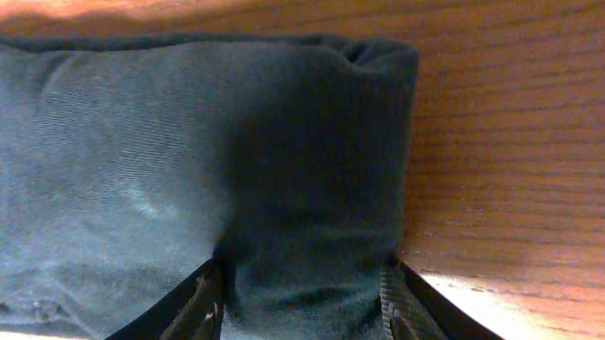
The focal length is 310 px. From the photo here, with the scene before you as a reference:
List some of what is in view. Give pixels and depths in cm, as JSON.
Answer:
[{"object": "cloth", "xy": [187, 150], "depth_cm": 8.9}]

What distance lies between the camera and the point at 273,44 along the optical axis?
0.083 metres

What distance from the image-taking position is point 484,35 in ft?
0.245

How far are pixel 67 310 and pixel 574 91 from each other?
191 mm

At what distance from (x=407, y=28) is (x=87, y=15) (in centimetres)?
10.9

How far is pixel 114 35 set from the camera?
0.108 metres

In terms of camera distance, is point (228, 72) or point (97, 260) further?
point (97, 260)

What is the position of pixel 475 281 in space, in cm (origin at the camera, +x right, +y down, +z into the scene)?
(5.1, 3.3, 9.1)

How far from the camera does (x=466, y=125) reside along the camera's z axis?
81 mm

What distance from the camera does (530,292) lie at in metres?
0.087

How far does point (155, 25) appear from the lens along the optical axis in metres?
0.102

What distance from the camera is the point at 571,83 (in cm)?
7.2

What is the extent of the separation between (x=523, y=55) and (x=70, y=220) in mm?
147

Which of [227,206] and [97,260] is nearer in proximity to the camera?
[227,206]

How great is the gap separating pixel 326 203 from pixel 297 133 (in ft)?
0.069

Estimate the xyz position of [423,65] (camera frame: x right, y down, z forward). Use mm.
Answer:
(31, -27, 81)

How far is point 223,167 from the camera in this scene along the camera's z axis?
88 mm
